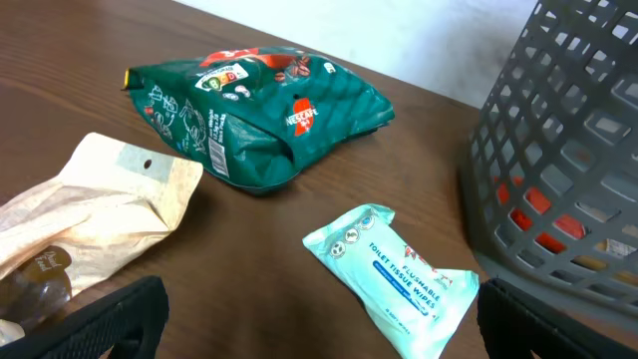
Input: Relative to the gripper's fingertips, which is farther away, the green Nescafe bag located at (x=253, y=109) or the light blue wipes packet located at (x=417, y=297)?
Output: The green Nescafe bag
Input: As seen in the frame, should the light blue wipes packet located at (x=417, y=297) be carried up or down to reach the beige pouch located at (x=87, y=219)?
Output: Up
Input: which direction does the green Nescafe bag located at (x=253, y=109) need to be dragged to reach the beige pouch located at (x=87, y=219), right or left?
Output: Left
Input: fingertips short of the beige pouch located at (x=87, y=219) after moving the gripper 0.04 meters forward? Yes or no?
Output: Yes
